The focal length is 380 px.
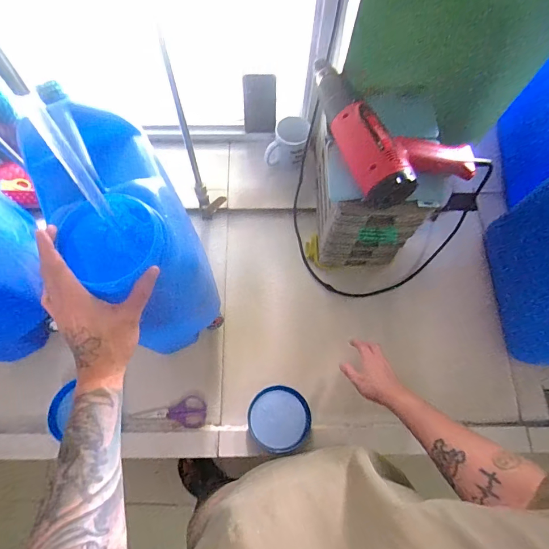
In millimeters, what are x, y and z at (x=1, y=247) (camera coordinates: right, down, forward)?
(-450, -44, 618)

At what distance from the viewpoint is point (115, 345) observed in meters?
0.401

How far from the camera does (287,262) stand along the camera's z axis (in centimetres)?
83.3

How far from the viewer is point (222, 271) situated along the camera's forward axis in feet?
2.767

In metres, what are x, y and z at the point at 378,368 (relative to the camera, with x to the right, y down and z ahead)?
(0.180, 0.163, 0.652)

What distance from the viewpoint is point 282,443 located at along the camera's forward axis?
70.7 centimetres

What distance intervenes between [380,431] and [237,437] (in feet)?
0.885

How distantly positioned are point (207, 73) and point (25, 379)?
0.828 metres

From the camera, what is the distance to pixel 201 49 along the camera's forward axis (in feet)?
2.806

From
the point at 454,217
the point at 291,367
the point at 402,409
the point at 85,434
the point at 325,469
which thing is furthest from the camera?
the point at 454,217

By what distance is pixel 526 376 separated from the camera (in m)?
0.783

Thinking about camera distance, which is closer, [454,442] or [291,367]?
[454,442]

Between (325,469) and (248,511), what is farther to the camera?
(325,469)

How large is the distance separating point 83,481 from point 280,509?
18.8 centimetres

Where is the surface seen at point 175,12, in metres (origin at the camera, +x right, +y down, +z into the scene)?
(-0.213, -0.565, 0.810)

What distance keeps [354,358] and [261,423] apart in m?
0.230

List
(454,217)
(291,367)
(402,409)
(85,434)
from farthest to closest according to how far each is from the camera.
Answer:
(454,217)
(291,367)
(402,409)
(85,434)

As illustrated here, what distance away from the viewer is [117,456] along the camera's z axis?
0.382 m

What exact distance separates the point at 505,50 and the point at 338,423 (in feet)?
2.433

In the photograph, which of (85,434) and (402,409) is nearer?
(85,434)

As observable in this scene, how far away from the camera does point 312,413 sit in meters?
0.766

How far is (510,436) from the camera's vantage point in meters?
0.767

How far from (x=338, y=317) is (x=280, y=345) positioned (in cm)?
14.4
